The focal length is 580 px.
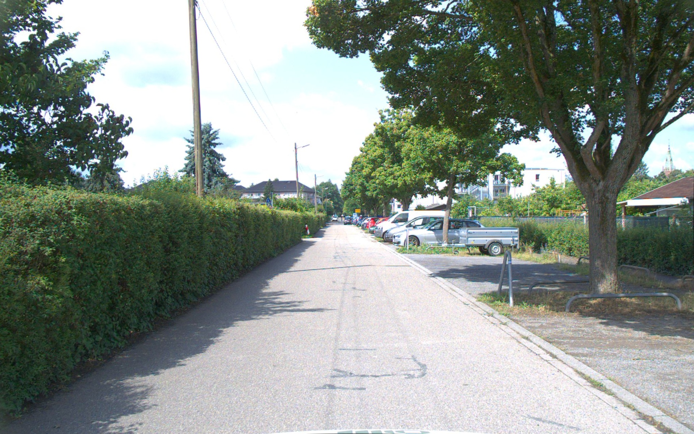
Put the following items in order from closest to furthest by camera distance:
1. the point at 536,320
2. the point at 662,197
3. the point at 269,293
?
1. the point at 536,320
2. the point at 269,293
3. the point at 662,197

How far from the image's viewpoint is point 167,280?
8.60 m

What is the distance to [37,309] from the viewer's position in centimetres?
466

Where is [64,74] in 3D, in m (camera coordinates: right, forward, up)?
(-3.70, 7.48, 1.70)

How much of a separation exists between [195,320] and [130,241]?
2.02 metres

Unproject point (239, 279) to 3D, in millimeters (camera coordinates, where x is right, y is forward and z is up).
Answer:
(-2639, 13573, -1451)

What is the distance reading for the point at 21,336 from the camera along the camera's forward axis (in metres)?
4.51

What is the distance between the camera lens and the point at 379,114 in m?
41.2

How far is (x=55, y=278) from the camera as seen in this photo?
5089 millimetres

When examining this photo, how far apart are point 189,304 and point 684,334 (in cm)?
730

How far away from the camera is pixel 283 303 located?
10.1 metres

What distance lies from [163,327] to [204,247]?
2.83m

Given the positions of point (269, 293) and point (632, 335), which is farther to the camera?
point (269, 293)

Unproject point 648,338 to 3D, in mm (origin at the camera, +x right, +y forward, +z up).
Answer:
(3722, 7335, -1500)

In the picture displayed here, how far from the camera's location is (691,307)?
937 cm

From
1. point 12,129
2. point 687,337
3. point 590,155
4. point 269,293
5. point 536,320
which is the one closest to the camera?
point 12,129

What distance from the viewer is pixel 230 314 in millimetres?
8879

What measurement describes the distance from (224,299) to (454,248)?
15000 mm

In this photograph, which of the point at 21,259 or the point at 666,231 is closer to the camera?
the point at 21,259

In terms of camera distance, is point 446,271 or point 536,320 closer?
point 536,320

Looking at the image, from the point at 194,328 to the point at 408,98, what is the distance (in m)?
8.25

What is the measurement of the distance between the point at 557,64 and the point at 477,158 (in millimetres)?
14684

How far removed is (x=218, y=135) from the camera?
242ft
